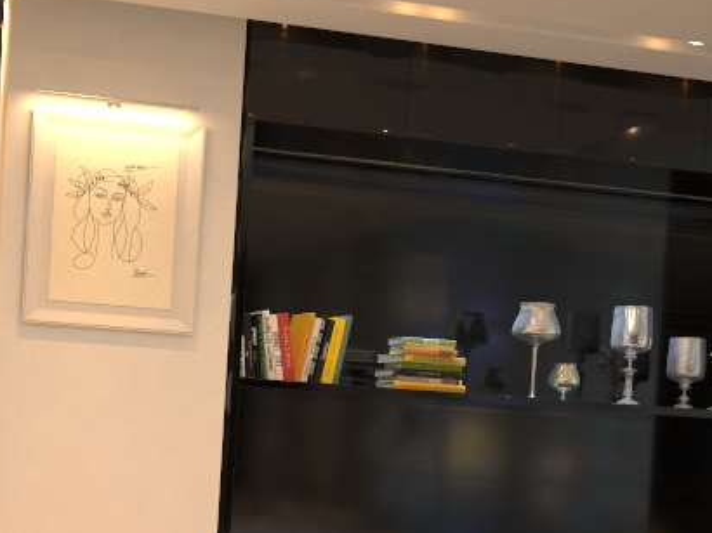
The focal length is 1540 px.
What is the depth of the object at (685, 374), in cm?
636.2
